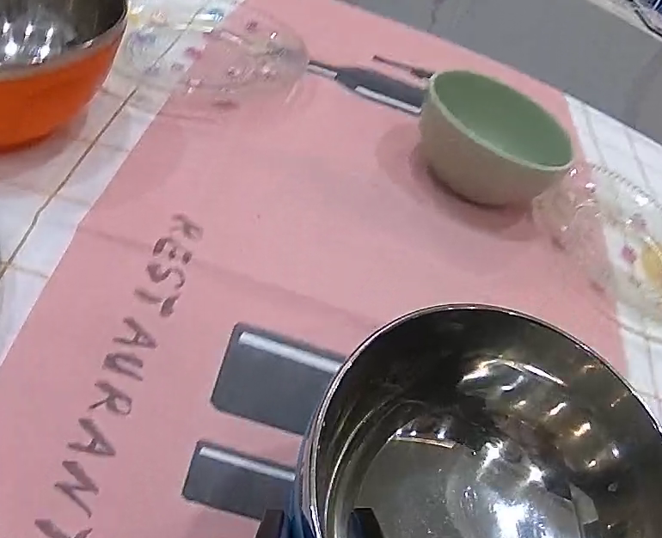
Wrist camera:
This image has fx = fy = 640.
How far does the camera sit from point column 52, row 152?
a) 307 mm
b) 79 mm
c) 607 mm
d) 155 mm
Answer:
a
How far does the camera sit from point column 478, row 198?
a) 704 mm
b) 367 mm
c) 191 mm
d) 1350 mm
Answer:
b
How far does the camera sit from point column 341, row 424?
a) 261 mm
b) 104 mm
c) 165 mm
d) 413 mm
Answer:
c
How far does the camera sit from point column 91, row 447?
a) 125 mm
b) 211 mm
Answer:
b
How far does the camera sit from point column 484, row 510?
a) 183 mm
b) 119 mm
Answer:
a
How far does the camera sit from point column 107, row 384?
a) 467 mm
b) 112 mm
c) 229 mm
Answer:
c
